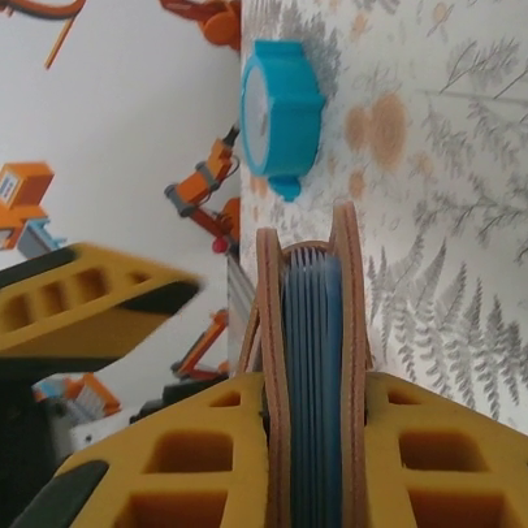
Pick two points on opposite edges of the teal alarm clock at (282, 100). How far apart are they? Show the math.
Real span: about 13.8 cm
Opposite edges: (282, 40), (282, 198)
Span in pixels = 198 - 40 = 158 px
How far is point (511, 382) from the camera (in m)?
0.23
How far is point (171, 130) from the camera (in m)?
0.70
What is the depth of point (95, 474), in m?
0.06
